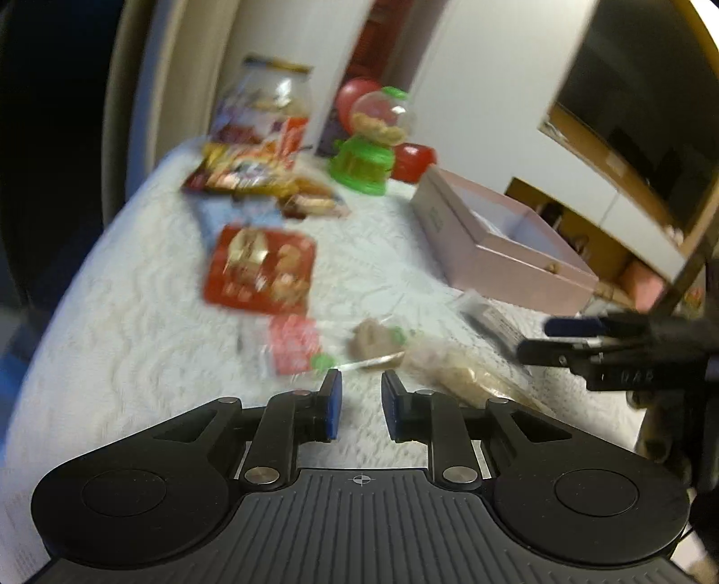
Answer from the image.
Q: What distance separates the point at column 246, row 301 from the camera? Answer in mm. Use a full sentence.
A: The point at column 246, row 301 has a depth from the camera of 201 millimetres.
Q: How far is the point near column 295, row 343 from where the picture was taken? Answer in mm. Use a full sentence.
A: From the viewpoint of this photo, the point near column 295, row 343 is 195 millimetres away.
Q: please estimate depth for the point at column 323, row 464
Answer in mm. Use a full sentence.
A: The distance from the camera to the point at column 323, row 464 is 147 millimetres.
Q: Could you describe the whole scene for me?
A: A table with a white patterned cover holds several snack-like packets, a large jar, a green toy-like dispenser with a clear globe, and an open pink box. A black gripper with blue-tipped fingers reaches in from the bottom, and another dark gripper with blue tips is on the right. Behind the table are white panels and a large dark screen.
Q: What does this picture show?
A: It shows a robot gripper's view of a white-covered table with assorted packets, a jar, a green dispenser and a pink box on it.
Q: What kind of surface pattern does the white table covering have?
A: It has a raised, lace-like pattern.
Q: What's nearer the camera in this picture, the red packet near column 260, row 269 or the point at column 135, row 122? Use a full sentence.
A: In the depth comparison of the red packet near column 260, row 269 and the point at column 135, row 122, the closer one is the red packet near column 260, row 269.
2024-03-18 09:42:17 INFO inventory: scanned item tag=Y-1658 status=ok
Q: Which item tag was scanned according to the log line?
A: Y-1658
